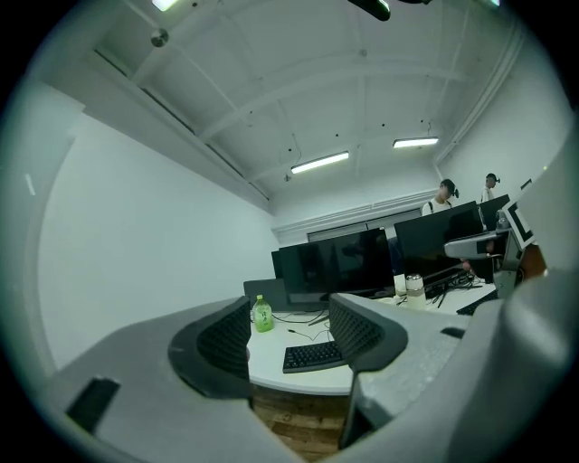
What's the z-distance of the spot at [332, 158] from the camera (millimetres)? approximately 2438 millimetres
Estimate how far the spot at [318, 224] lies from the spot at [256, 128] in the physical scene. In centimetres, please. approximately 278.1 centimetres
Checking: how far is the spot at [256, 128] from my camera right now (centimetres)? approximately 220.3 centimetres
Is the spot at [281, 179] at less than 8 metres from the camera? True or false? true
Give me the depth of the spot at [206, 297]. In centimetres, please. approximately 143.1 centimetres
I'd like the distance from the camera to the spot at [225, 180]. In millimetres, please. approximately 2640 millimetres
